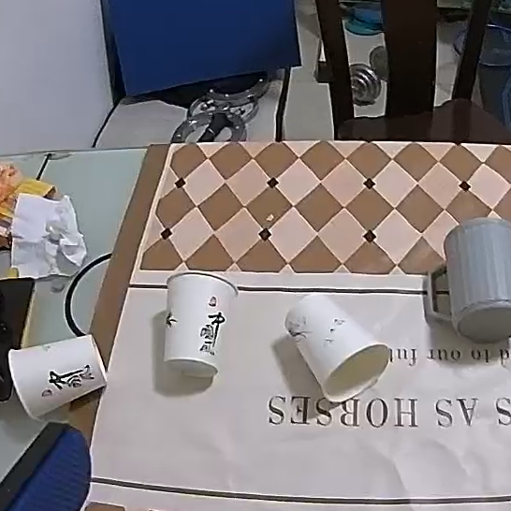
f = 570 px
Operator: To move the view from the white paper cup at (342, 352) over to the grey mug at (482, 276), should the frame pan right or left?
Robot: Right
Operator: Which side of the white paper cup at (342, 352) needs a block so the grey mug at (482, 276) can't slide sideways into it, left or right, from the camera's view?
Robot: Right
